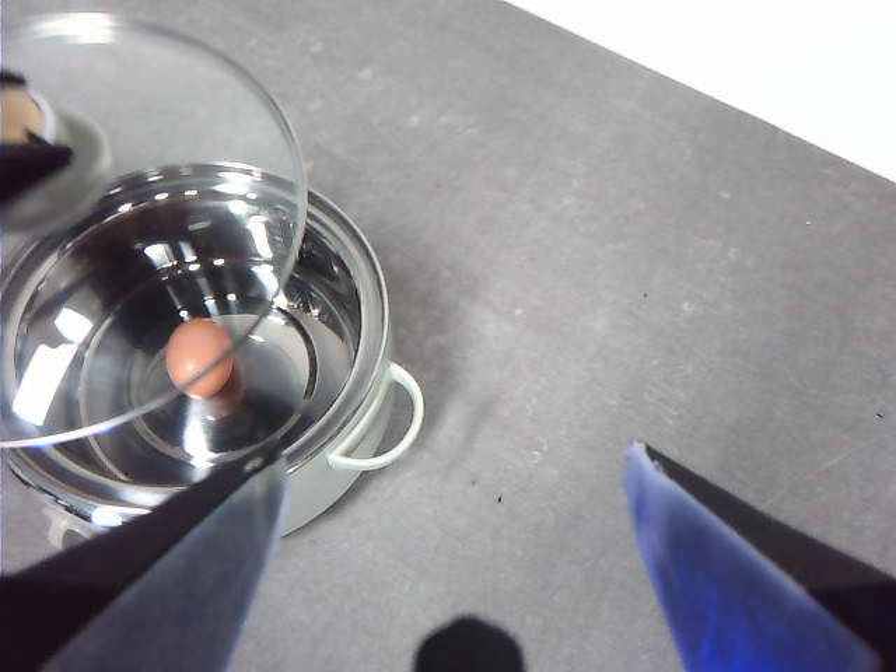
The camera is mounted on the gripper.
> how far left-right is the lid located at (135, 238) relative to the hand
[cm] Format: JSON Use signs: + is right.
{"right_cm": -21.9}
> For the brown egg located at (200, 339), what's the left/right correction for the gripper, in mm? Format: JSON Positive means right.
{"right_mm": -171}
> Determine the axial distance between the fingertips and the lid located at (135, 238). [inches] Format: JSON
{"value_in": 12.2}
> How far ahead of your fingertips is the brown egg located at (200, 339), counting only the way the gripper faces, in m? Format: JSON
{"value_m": 0.277}
